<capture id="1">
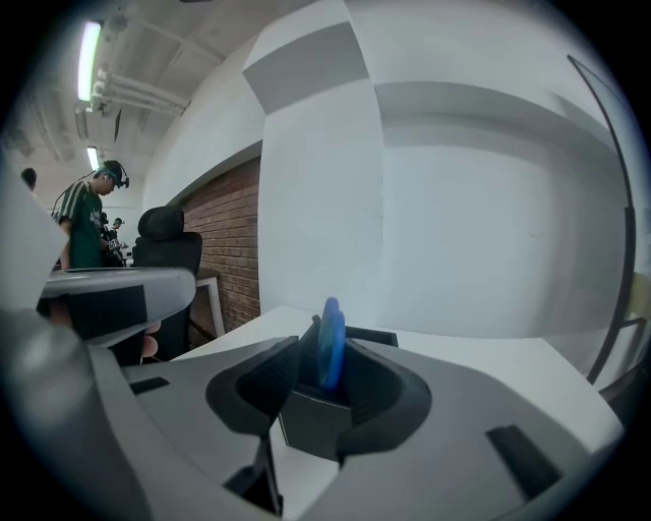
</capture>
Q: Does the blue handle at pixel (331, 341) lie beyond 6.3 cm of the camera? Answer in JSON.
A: {"answer": true}
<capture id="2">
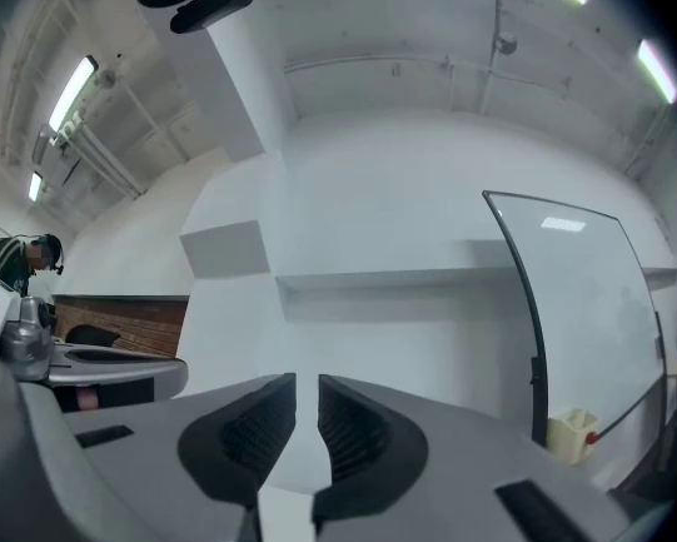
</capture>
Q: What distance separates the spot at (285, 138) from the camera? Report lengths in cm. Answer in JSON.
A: {"answer_cm": 118.4}
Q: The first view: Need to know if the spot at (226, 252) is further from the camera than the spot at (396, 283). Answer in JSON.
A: {"answer": true}
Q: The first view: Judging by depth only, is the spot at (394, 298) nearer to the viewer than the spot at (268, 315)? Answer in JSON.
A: {"answer": false}
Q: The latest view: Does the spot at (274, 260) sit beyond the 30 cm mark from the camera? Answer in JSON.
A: {"answer": true}
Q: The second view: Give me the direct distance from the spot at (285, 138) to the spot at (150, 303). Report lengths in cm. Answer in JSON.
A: {"answer_cm": 152.0}
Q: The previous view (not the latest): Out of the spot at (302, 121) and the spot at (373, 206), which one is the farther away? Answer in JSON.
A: {"answer": "spot at (302, 121)"}
